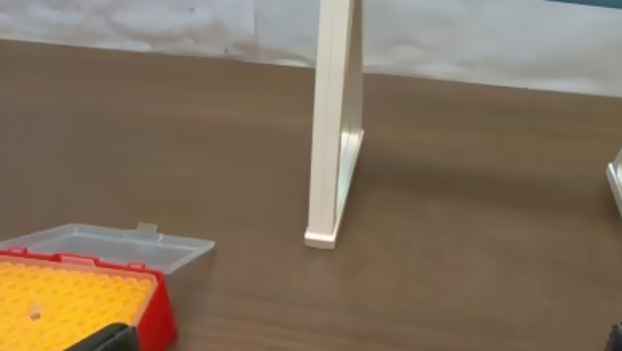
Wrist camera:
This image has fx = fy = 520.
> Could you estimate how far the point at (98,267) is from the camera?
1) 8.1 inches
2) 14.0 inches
2
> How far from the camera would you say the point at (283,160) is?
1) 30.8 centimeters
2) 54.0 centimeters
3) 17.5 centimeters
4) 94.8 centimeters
2
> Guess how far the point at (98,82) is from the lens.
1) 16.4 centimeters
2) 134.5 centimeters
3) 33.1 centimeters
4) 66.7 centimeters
4
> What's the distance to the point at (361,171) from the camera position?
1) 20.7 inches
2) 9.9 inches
1
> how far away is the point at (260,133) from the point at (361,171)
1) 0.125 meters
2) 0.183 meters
1
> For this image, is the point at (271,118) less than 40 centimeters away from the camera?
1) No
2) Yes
1
